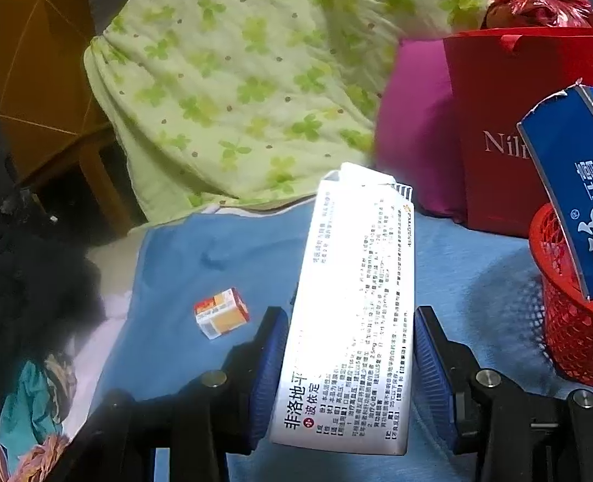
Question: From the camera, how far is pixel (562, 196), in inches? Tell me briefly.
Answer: Roughly 4.1 inches.

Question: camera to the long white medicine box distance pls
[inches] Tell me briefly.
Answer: 4.3 inches, roughly.

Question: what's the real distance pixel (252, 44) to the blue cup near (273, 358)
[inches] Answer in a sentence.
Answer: I don't see the blue cup anywhere in the frame.

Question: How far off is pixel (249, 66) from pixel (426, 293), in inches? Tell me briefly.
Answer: Around 36.7 inches, point to point.

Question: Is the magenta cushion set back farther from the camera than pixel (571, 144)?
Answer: Yes.

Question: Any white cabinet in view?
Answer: No.

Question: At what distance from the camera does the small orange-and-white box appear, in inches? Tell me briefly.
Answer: Close to 20.7 inches.

